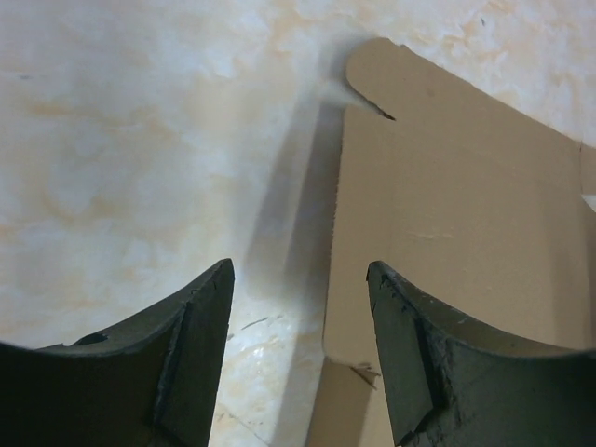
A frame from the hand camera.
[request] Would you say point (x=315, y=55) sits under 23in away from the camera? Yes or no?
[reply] yes
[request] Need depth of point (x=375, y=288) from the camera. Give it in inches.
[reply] 5.3
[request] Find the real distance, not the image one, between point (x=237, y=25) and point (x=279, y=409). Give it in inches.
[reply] 10.6
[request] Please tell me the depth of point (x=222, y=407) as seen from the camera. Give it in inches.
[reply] 9.9
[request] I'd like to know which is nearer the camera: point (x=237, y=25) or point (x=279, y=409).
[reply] point (x=237, y=25)
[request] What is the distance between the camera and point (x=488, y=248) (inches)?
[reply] 12.3
